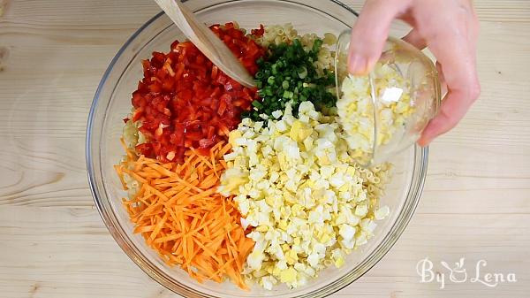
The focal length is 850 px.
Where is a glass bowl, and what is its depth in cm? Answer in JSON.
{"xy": [388, 99], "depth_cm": 57.7}
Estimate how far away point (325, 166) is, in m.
0.64
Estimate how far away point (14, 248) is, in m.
0.72
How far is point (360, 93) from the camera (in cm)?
59.5
